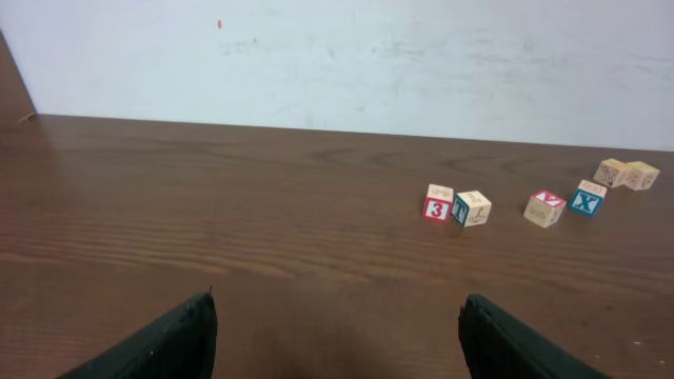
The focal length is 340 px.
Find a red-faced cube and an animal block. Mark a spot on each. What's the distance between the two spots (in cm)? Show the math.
Red-faced cube: pixel (440, 194), depth ≈ 39.8 cm
Animal block: pixel (471, 208), depth ≈ 38.1 cm
Gap in the image plane ≈ 3.4 cm
Depth gap = 39.8 - 38.1 = 1.7 cm
Straight-line distance = √(gap in the image plane² + depth gap²) = √(3.4² + 1.7²) = 3.8 cm
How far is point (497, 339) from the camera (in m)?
0.08
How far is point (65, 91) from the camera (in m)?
0.59
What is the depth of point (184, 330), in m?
0.08
